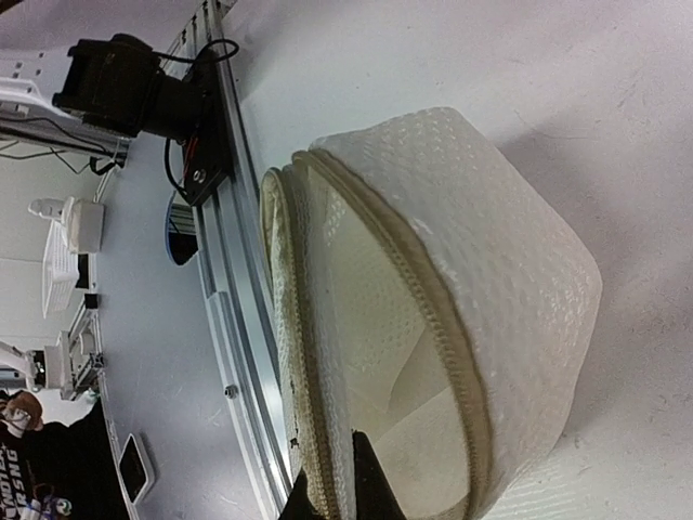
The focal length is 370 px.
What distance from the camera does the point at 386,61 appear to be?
23.1 centimetres

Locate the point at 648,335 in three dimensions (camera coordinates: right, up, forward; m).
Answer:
(0.135, -0.032, 0.122)

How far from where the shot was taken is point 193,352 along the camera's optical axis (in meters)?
0.337

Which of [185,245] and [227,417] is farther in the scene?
[185,245]

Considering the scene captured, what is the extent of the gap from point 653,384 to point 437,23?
0.239 metres

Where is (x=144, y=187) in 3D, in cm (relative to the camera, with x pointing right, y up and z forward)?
(-27.6, 10.4, 47.3)

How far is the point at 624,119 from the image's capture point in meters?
0.133

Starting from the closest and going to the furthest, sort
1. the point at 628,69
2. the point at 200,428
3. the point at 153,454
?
the point at 628,69 → the point at 200,428 → the point at 153,454

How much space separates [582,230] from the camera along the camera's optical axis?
14.7 centimetres

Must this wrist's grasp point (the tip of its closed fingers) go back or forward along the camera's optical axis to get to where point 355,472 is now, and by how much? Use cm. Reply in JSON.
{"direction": "back", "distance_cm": 2.2}

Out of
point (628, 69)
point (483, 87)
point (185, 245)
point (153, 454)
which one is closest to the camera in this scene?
point (628, 69)

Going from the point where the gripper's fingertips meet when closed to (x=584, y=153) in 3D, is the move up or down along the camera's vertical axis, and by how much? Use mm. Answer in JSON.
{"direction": "up", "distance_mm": 103}

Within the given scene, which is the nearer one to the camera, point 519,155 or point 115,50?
point 519,155

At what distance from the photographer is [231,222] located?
0.308 metres

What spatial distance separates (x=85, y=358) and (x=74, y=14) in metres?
0.597

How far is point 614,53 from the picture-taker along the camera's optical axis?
133 mm

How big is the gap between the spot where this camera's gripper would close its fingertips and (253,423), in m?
0.198

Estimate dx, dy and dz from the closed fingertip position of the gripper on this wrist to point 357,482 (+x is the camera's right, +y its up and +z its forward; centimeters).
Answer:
(0.3, 0.6, -2.7)

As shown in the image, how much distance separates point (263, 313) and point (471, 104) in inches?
7.83

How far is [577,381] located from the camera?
0.461 feet

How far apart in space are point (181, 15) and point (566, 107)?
48.8cm

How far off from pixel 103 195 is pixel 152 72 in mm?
471

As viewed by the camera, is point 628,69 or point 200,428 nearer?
point 628,69

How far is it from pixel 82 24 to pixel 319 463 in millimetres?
564

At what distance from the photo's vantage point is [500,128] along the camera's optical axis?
0.177 metres

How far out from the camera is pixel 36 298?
4.190 ft

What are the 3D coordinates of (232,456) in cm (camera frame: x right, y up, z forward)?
(-9.3, -17.0, 28.4)
